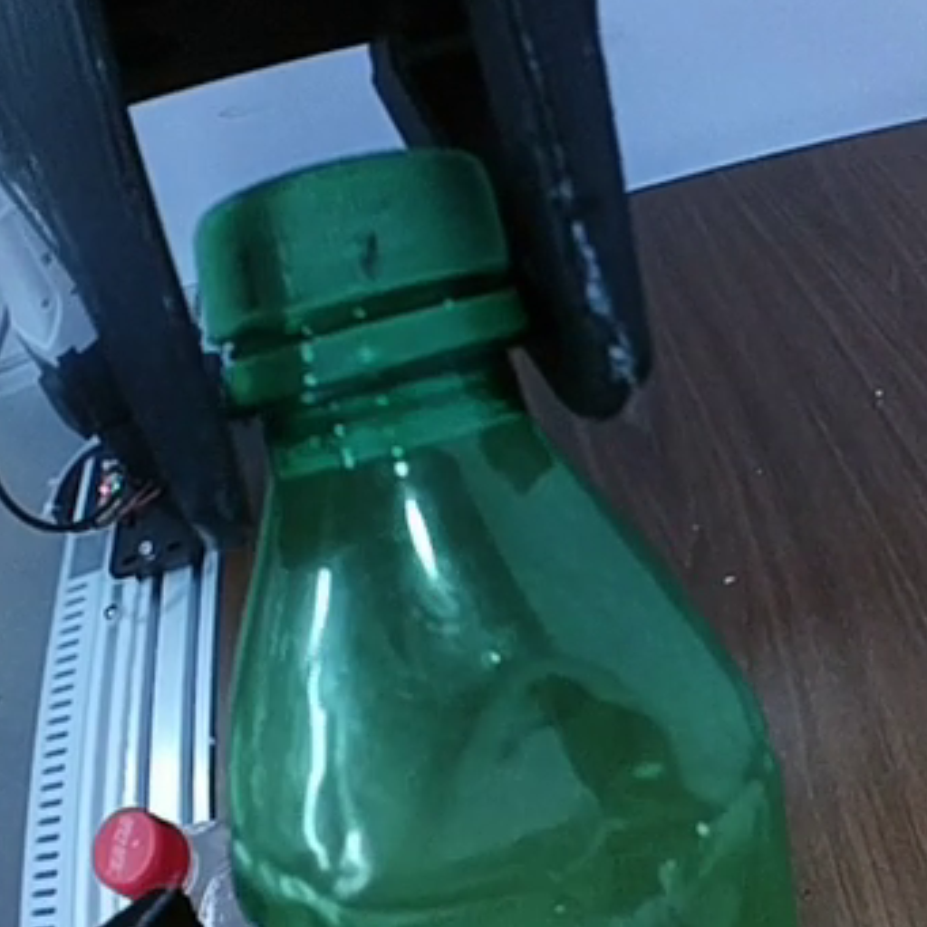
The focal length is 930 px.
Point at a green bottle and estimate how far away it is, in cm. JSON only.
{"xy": [509, 825], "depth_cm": 7.2}
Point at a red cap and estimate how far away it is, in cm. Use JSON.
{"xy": [142, 857], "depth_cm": 24.8}
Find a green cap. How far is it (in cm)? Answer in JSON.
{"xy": [346, 273], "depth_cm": 7.3}
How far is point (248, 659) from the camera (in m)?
0.080
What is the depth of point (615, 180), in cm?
7.7
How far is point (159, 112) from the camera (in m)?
0.642
